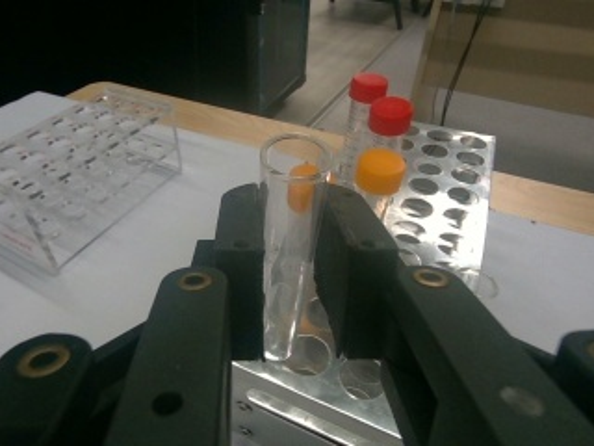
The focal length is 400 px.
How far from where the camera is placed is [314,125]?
1.902 m

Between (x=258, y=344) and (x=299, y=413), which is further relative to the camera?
(x=299, y=413)

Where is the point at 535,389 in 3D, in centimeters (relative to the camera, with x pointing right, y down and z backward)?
(2.9, 2.0, -5.1)

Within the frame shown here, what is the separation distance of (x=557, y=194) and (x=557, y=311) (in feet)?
0.608

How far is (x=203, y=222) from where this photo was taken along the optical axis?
1.107 ft

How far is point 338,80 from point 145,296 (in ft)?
7.376

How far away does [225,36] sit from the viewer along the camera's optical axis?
1.411 m

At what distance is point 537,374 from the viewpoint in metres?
0.054

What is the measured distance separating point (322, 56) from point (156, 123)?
91.65 inches

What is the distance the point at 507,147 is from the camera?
1.851 meters

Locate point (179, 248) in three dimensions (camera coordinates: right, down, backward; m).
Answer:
(-0.094, 0.020, -0.314)

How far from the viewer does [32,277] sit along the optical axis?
0.922 feet

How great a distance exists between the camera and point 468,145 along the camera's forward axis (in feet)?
0.994

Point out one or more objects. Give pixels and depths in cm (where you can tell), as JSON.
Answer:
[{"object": "clear uncapped tube", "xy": [288, 251]}, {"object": "red caps", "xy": [381, 103], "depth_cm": 20.8}, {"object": "orange cap", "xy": [379, 170], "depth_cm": 17.7}]

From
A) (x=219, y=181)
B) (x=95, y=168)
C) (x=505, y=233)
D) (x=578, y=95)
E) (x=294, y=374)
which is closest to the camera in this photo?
(x=294, y=374)

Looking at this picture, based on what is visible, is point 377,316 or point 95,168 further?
point 95,168

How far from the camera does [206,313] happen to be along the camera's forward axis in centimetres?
6.2

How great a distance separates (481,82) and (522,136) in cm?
71.4
